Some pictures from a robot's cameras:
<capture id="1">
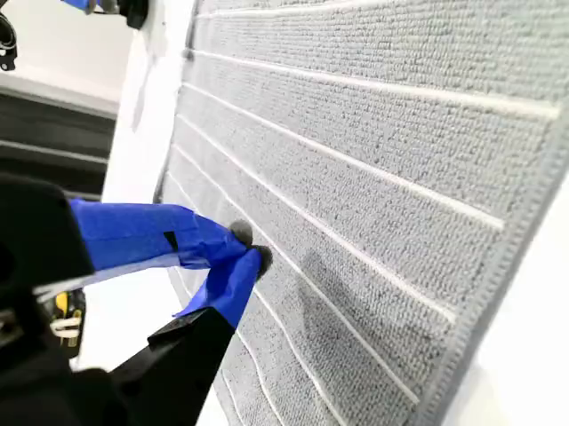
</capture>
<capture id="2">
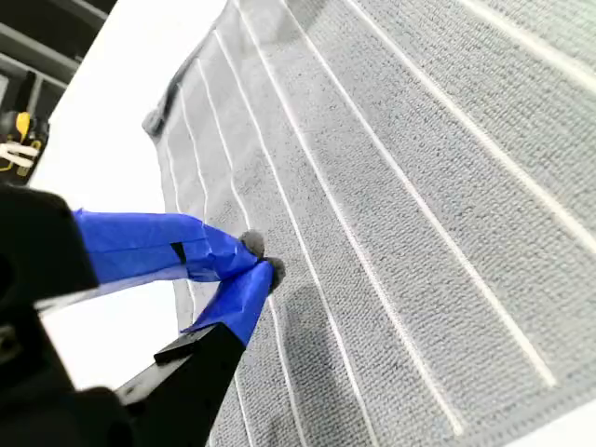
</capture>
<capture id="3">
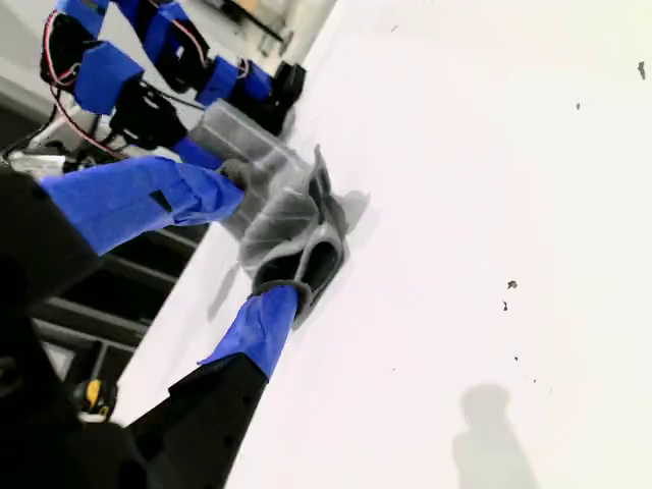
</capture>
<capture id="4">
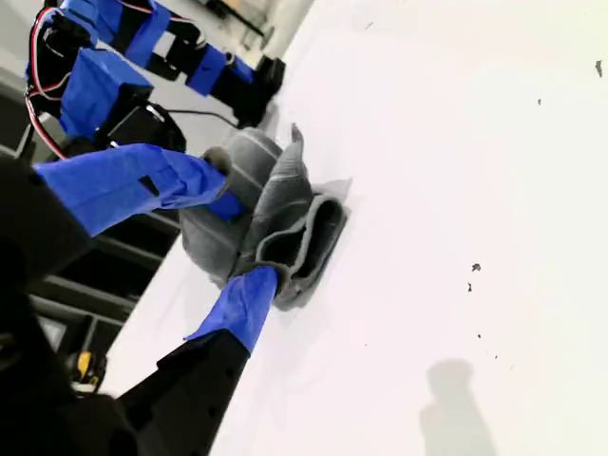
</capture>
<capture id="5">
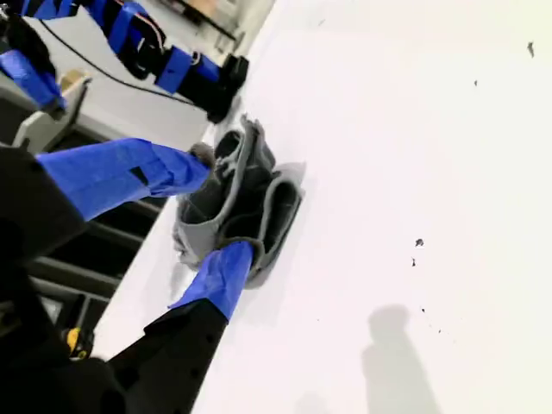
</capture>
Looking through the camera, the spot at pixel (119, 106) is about 2.455 m away.
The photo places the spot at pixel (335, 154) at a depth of 0.254 m.
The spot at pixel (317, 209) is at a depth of 0.251 m.
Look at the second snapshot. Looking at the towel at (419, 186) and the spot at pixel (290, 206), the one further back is the spot at pixel (290, 206).
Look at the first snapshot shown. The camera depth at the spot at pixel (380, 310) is 0.120 m.
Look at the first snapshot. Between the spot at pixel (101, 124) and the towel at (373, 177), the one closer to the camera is the towel at (373, 177).
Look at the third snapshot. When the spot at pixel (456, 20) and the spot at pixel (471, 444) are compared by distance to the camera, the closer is the spot at pixel (471, 444).
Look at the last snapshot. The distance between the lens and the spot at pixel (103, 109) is 2.439 m.
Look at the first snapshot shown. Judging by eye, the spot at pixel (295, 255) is 0.162 m from the camera.
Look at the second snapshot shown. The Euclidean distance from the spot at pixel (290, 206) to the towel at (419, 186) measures 0.063 m.
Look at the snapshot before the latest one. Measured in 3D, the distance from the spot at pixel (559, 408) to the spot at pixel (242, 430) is 0.204 m.
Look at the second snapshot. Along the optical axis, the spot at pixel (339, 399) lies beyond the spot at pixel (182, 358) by 0.047 m.
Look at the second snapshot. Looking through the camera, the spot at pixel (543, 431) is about 0.095 m away.
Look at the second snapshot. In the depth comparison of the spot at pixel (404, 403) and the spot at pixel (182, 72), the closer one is the spot at pixel (404, 403).
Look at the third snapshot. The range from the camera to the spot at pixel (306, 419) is 0.258 m.
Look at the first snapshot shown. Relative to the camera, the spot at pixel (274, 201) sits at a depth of 0.183 m.
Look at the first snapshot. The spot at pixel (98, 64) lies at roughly 2.018 m from the camera.
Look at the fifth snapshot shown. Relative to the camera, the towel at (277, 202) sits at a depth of 0.271 m.
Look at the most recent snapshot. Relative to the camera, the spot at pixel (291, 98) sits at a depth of 0.364 m.
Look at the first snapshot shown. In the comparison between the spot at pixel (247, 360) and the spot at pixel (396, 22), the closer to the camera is the spot at pixel (396, 22).
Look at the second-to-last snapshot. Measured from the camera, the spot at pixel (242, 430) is 0.278 m away.
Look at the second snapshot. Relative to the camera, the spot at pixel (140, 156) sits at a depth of 0.346 m.
